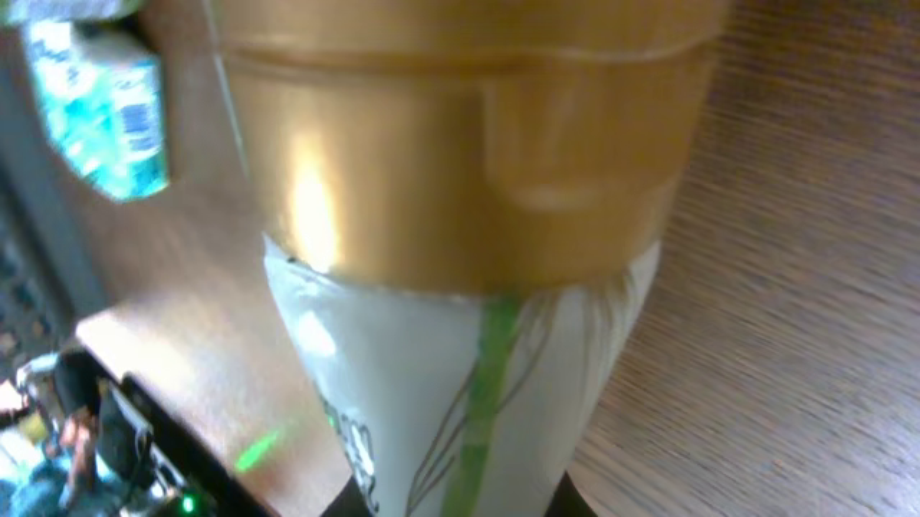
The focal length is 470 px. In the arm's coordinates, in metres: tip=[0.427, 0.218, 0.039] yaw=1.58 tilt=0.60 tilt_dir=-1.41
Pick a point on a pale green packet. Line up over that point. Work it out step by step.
Pale green packet: at (94, 71)
Where the gripper would land: (554, 313)
Error right in the picture ~ -0.189 m
Error up in the picture ~ 0.052 m
Picture right, in the arm's axes = (cos(yaw), sin(yaw)) = (cos(1.58), sin(1.58)) = (-0.009, 1.000)
Picture up, in the arm's axes = (-sin(yaw), cos(yaw)) = (-1.000, -0.009)
Move = error right * picture right + error up * picture up = -0.189 * (-0.009, 1.000) + 0.052 * (-1.000, -0.009) = (-0.050, -0.189) m
Target = tip + move = (0.427, 0.218) + (-0.050, -0.189) = (0.377, 0.029) m
Distance to move = sqrt((-0.050)**2 + (-0.189)**2) = 0.196 m
Lined up before moving (within 0.02 m)? 0.196 >= 0.02, so no
